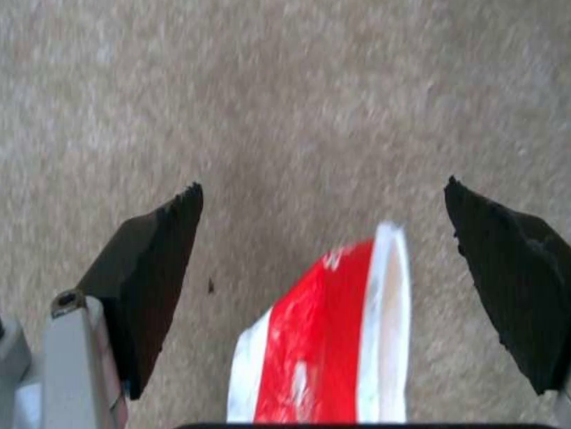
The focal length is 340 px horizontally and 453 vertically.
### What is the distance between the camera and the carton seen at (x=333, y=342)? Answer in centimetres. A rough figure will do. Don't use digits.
Fifteen centimetres.

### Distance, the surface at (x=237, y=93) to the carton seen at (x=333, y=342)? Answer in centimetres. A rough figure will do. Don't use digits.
Thirteen centimetres.

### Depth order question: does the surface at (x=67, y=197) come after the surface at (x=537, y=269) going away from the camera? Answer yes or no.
Yes.

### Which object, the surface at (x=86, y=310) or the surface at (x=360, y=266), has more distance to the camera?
The surface at (x=360, y=266).

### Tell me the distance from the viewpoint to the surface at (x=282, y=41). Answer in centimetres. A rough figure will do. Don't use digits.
Twenty-two centimetres.

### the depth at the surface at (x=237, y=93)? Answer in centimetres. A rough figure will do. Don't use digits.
Twenty-two centimetres.

